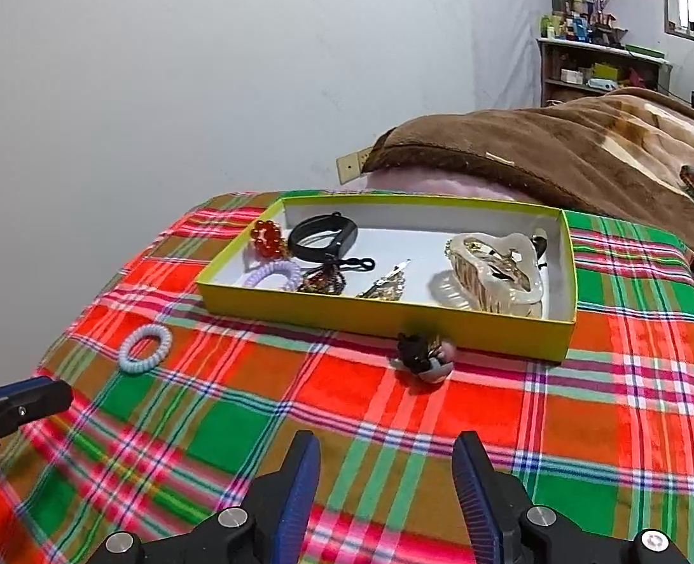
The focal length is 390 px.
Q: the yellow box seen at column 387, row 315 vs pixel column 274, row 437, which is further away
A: yellow box seen at column 387, row 315
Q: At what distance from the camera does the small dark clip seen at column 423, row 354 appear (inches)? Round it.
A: 9
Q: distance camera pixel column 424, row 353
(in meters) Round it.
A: 0.22
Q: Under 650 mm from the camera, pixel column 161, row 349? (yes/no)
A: yes
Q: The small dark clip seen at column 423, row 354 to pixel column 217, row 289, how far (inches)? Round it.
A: 6
